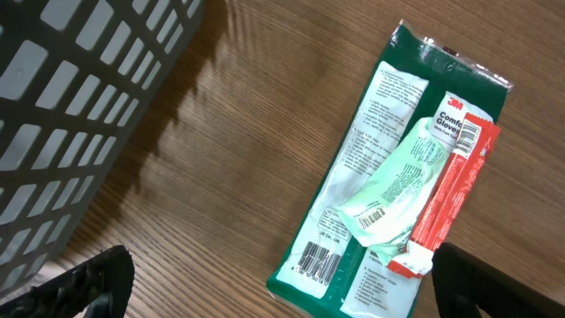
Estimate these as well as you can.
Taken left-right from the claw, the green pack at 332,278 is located 4.6 cm right.
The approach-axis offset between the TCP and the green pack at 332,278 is 12.2 cm.
